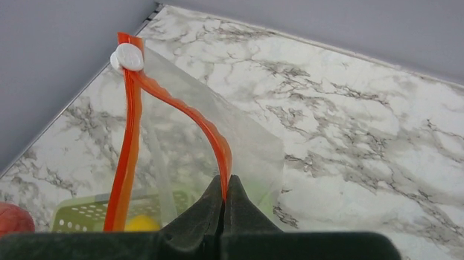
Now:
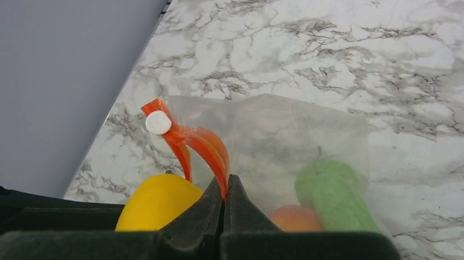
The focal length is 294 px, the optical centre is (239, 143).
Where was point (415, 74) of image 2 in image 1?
[367, 133]
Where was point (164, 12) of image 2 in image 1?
[150, 19]
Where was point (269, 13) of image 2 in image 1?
[252, 48]
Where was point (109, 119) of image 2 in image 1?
[68, 110]
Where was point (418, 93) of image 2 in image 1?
[367, 150]
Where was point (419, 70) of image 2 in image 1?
[371, 131]
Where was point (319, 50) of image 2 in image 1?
[292, 93]
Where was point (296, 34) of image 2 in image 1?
[273, 74]
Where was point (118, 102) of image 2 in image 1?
[82, 95]
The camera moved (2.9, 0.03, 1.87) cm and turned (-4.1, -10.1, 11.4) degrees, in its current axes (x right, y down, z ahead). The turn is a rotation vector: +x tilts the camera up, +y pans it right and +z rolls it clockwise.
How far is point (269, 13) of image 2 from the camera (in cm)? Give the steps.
In image 1: (252, 48)
Lens distortion: small
Corrected for the turn = (252, 48) rotated by (4.1, 10.1, -11.4) degrees = (283, 16)
Disparity in x = 283 - 269 = 14 px
Pixels from centre = 283 - 239 = 44 px
Depth = (focal length × move right - pixels from centre × move ahead) / disparity = (294 × 2.9 - 44 × 1.87) / 14 = (852.6 - 82.28) / 14 = 770.32 / 14 = 55.0 cm
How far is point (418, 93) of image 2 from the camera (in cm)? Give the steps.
In image 1: (367, 150)
Lens distortion: small
Corrected for the turn = (367, 150) rotated by (4.1, 10.1, -11.4) degrees = (431, 95)
Disparity in x = 431 - 418 = 13 px
Pixels from centre = 431 - 239 = 192 px
Depth = (focal length × move right - pixels from centre × move ahead) / disparity = (294 × 2.9 - 192 × 1.87) / 13 = (852.6 - 359.04) / 13 = 493.56 / 13 = 38.0 cm
